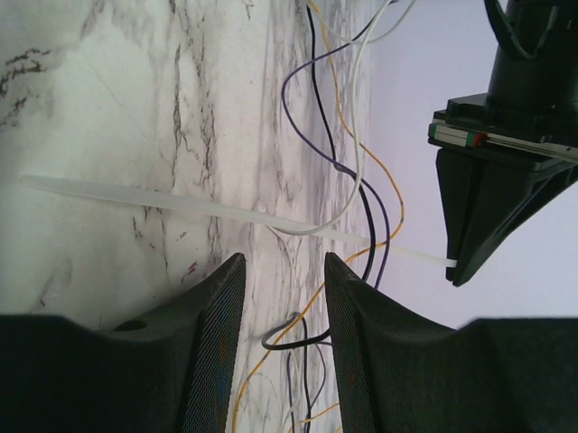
Operator: Could you estimate how far the spot at (240, 153) is from the camera? No need to be exact. Don't use digits.
Robot: seventeen centimetres
Operator: Could you estimate how far the spot at (188, 185) is from the camera? No need to be exact. Don't use digits.
Robot: thirteen centimetres
Operator: Could you estimate how far the spot at (486, 417) is from the camera? No need to be exact. Don't use digits.
Robot: three centimetres
Operator: Could you estimate how far the spot at (350, 310) is from the camera? No need to be exact. Don't use digits.
Robot: nine centimetres
